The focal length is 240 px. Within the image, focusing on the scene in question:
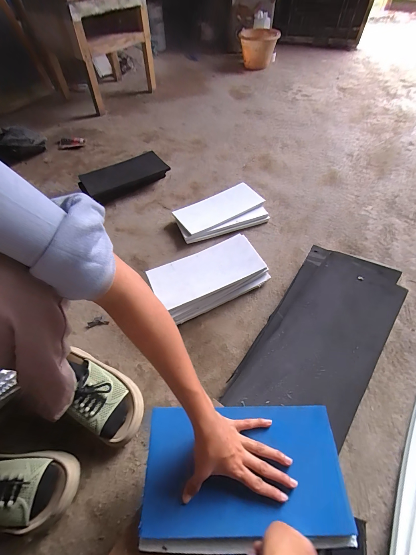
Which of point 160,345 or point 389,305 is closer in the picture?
point 160,345

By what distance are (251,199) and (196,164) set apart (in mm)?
330

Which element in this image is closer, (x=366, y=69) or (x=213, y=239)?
(x=213, y=239)

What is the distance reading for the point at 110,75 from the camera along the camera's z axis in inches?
57.59

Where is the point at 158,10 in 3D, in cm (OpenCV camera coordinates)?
(-33.6, -181.1, 165.6)

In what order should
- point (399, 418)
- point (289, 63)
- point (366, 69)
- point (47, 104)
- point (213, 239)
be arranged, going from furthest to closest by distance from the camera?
point (289, 63) > point (366, 69) > point (47, 104) > point (213, 239) > point (399, 418)

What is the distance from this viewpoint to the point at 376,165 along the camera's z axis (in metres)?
0.968

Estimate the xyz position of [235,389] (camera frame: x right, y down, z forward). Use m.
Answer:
(0.050, 0.209, 0.454)

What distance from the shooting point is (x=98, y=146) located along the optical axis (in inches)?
41.74

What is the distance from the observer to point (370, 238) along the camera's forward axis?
29.14 inches

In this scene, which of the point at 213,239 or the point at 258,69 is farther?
the point at 258,69

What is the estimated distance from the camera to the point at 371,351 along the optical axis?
489 mm

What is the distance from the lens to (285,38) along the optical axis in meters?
1.946

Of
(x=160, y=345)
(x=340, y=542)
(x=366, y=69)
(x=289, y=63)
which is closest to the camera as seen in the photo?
(x=160, y=345)

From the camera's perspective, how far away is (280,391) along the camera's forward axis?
1.463 feet

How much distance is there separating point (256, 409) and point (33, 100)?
5.255 feet

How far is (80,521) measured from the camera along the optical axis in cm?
39.8

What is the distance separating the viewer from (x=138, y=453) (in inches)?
17.73

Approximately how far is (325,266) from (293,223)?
22.5cm

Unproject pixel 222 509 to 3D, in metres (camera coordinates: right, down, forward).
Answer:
(0.020, 0.317, 0.334)

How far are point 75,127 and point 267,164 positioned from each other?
90.2cm

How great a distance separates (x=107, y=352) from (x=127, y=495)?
262mm

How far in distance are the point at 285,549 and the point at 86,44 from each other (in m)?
1.615
